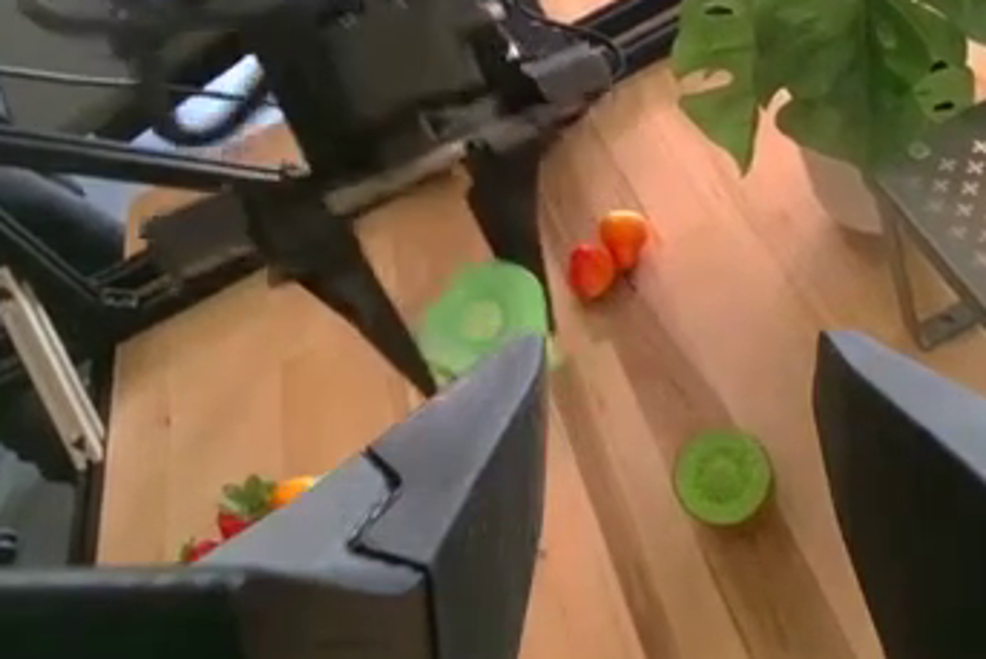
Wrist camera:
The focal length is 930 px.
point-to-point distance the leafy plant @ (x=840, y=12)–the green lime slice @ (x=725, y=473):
9 inches
